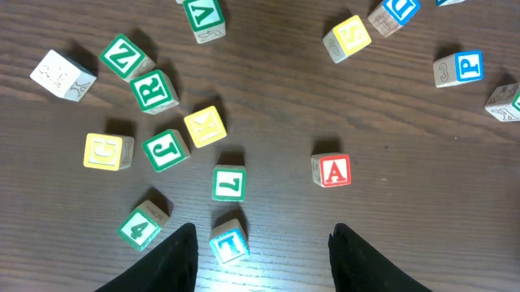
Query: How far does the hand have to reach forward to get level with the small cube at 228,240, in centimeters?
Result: Approximately 11 centimeters.
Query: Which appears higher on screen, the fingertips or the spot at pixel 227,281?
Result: The fingertips.
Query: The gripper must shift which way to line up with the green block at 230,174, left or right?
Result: Left.
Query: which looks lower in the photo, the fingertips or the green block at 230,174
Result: The fingertips.
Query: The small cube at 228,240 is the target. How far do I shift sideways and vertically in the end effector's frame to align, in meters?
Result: 0.03 meters to the left and 0.11 meters down.
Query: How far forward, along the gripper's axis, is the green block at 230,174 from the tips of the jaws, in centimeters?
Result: Approximately 13 centimeters.
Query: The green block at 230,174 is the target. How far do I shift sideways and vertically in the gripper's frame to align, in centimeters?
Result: 3 centimeters to the left and 6 centimeters down.
